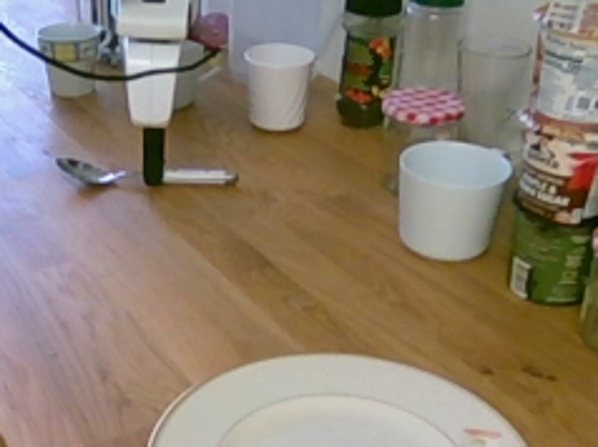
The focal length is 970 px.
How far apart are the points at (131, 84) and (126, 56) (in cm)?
2.5
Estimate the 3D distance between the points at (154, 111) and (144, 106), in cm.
1.0
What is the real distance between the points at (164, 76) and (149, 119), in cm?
4.2
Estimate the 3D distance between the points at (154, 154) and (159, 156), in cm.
0.6
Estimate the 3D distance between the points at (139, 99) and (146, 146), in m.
0.12
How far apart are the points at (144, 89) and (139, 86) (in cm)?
0.5
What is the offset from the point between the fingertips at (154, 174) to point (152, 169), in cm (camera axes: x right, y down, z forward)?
-0.2, -0.3, -1.6
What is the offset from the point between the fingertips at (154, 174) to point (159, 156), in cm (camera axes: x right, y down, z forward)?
0.6, -1.4, -2.7
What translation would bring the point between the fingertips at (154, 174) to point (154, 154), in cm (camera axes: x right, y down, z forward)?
0.1, -1.7, -2.9
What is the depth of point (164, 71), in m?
0.88
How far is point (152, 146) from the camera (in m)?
1.00
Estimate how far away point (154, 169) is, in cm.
101.9
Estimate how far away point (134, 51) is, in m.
0.87
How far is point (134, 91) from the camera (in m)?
0.88
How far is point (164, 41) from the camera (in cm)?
87.8
